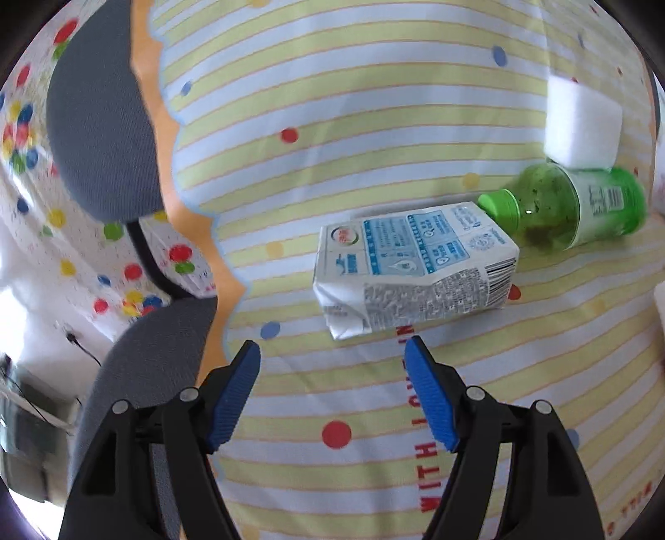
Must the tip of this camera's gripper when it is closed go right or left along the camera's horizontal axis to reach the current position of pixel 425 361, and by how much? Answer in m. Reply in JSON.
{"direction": "right", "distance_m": 0.036}

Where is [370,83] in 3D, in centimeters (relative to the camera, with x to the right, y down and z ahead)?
(1.9, -10.0, 10.1)

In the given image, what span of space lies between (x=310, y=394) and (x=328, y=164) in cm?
12.8

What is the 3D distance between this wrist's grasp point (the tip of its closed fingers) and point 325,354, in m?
0.013

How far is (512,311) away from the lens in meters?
0.118

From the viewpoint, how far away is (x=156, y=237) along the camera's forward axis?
0.350 metres

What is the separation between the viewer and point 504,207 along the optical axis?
0.123 meters

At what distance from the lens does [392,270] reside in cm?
12.1

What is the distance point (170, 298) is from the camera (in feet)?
0.835

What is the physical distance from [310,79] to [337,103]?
0.019 metres

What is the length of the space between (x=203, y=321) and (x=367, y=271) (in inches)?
5.65

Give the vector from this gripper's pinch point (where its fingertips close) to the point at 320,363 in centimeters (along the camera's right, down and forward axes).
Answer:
(-0.6, 1.2, 0.7)

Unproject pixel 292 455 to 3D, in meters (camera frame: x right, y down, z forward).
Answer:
(-0.020, 0.087, 0.105)

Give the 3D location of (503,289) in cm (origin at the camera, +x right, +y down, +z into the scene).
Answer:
(8.9, 0.5, 11.2)

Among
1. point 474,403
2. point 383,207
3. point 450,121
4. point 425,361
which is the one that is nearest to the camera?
point 474,403

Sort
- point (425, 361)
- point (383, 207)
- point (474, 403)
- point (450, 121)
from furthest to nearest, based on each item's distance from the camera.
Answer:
point (383, 207)
point (450, 121)
point (425, 361)
point (474, 403)

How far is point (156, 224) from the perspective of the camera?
0.334 metres

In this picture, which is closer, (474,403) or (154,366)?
(474,403)

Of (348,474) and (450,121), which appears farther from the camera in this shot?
(450,121)

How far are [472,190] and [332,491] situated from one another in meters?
0.199

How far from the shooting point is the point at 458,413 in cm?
6.5

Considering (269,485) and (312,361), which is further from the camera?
(312,361)

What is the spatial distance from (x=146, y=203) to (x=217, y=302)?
10.8 centimetres

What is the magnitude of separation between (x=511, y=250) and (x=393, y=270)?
2.40 inches

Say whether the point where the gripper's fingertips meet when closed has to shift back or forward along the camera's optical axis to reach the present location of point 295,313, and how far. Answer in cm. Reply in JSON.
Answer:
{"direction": "forward", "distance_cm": 3.7}

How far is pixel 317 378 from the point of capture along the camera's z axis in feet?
0.433

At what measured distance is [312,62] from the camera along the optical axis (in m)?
0.093
